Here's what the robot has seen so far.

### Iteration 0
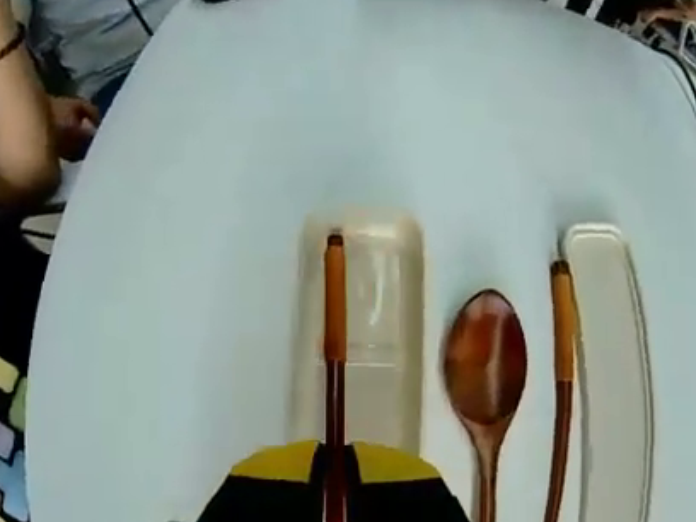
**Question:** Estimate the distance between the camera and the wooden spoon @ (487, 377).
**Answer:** The depth of the wooden spoon @ (487, 377) is 13.7 centimetres.

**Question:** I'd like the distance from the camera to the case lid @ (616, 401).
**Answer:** The scene depth at the case lid @ (616, 401) is 14.3 centimetres.

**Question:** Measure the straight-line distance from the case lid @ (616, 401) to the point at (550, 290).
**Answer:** The direct distance between the case lid @ (616, 401) and the point at (550, 290) works out to 7.5 centimetres.


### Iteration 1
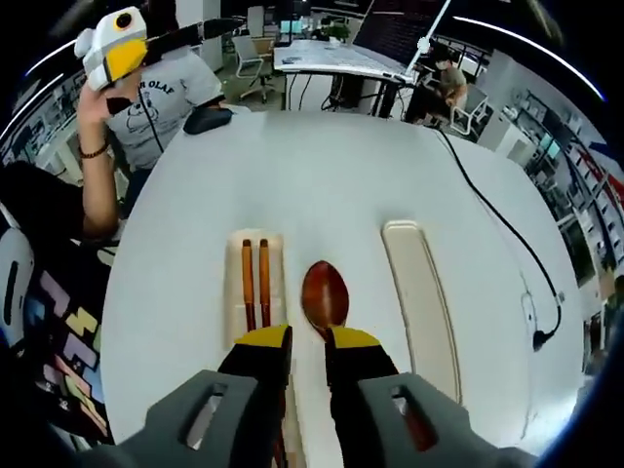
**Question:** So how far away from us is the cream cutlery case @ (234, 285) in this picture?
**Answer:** Seen from the camera, the cream cutlery case @ (234, 285) lies at a depth of 17.2 centimetres.


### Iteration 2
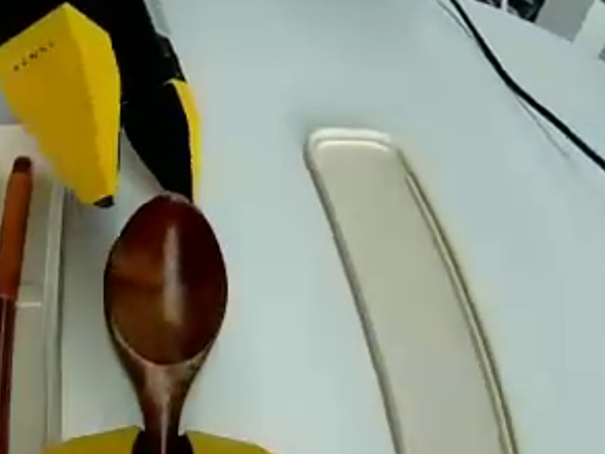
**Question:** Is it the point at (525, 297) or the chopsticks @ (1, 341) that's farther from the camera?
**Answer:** Comparing the chopsticks @ (1, 341) and the point at (525, 297), the more distant object is the point at (525, 297).

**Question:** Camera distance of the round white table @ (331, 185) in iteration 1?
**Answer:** The camera sees the round white table @ (331, 185) in iteration 1 at a depth of 25.2 centimetres.


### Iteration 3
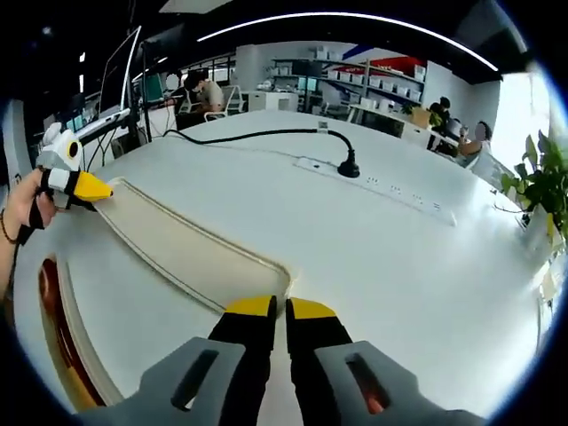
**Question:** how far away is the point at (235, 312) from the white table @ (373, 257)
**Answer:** Going straight from the white table @ (373, 257) to the point at (235, 312) covers 13.1 centimetres.

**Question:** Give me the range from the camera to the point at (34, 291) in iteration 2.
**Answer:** Measured from the camera, the point at (34, 291) in iteration 2 is 12.3 centimetres away.

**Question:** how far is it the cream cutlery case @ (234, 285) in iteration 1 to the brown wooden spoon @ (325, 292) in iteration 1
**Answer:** The actual distance between the cream cutlery case @ (234, 285) in iteration 1 and the brown wooden spoon @ (325, 292) in iteration 1 is close to 8.1 centimetres.

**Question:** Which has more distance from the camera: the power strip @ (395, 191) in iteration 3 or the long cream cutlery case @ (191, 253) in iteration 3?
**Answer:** Between the long cream cutlery case @ (191, 253) in iteration 3 and the power strip @ (395, 191) in iteration 3, the object deeper in the scene is the power strip.

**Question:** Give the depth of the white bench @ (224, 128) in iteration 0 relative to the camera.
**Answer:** The distance between the lens and the white bench @ (224, 128) in iteration 0 is 19.9 centimetres.

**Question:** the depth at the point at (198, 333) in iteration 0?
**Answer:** The camera's distance to the point at (198, 333) in iteration 0 comes out to 15.7 centimetres.

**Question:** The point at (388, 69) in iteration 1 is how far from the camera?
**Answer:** Along the camera's viewing axis, the point at (388, 69) in iteration 1 is 27.5 centimetres out.

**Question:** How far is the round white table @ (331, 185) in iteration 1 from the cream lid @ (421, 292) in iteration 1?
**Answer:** The straight-line distance between the round white table @ (331, 185) in iteration 1 and the cream lid @ (421, 292) in iteration 1 is 16.4 centimetres.

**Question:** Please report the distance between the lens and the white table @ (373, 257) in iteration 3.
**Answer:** In camera coordinates, the white table @ (373, 257) in iteration 3 has a depth of 15.6 centimetres.

